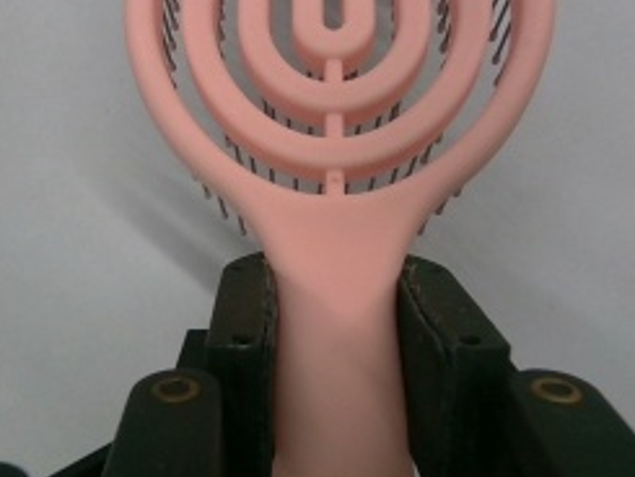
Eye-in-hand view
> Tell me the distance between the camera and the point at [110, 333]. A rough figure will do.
13cm
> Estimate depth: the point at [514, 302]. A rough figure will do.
14cm
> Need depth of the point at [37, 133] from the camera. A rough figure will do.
14cm
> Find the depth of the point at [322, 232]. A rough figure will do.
9cm
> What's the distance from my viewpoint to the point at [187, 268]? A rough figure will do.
13cm
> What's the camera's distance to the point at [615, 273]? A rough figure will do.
14cm
